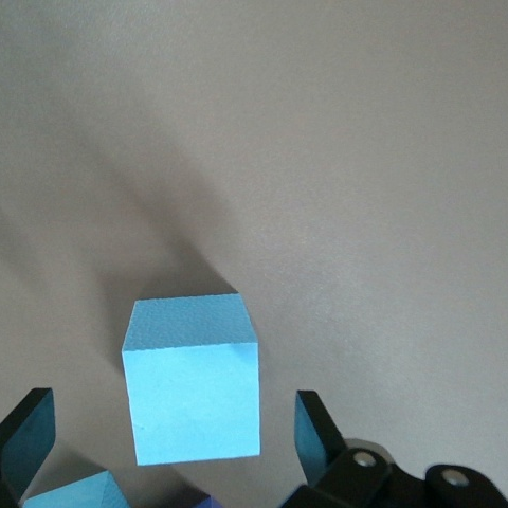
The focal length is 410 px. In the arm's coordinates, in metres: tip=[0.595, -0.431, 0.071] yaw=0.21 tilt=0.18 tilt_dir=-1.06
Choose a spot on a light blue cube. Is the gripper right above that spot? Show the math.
Light blue cube: at (192, 393)
Where the gripper would land: (174, 387)
Error right in the image ≈ 0.008 m
Error up in the image ≈ -0.004 m
Image right, in the arm's axes = (cos(yaw), sin(yaw)) = (cos(0.21), sin(0.21)) = (0.978, 0.208)
Image up, in the arm's axes = (-sin(yaw), cos(yaw)) = (-0.208, 0.978)
Move = error right × image right + error up × image up = 0.008 × (0.978, 0.208) + (-0.004) × (-0.208, 0.978) = (0.009, -0.002) m
Goal = tip + move = (0.595, -0.431) + (0.009, -0.002) = (0.604, -0.433) m
Length of the move = √(0.009² + (-0.002)²) = 0.009 m
Lined up (within 0.02 m)? 0.009 < 0.02, so yes
